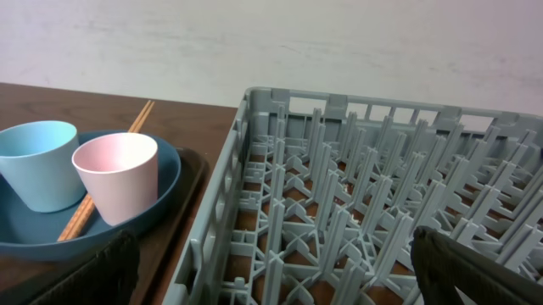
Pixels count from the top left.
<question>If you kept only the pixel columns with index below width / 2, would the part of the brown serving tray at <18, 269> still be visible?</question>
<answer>yes</answer>
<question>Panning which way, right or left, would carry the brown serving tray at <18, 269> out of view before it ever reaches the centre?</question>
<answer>right</answer>
